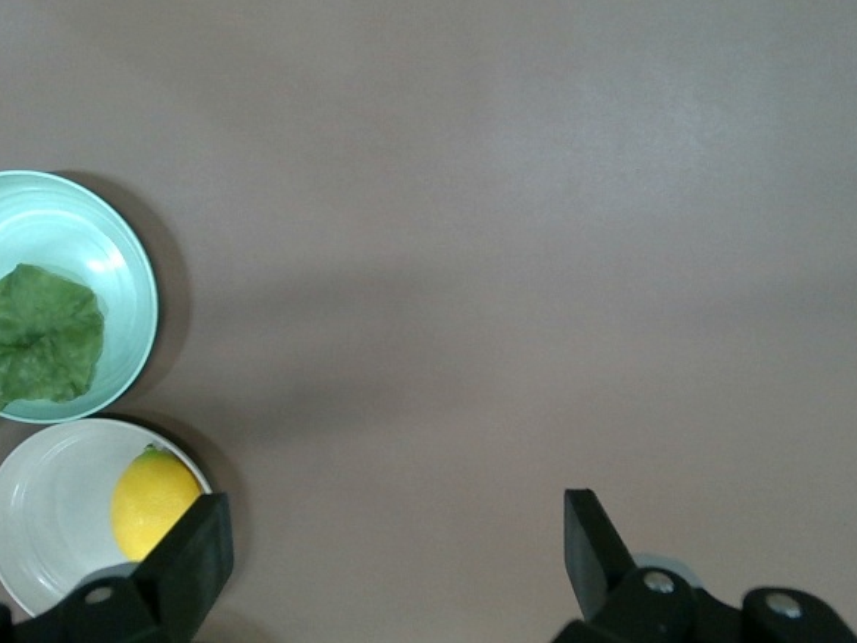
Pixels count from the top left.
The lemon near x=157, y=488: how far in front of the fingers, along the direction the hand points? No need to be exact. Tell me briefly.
Around 0.25 m forward.

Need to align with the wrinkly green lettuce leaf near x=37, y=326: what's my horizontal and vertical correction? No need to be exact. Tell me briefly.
Roughly 0.30 m to the left and 0.00 m up.

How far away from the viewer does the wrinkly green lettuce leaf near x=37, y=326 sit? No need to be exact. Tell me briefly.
Its depth is about 0.45 m.

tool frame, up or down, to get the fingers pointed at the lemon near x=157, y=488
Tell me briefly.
Shift down.

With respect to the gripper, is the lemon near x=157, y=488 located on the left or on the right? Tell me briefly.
My answer: left.

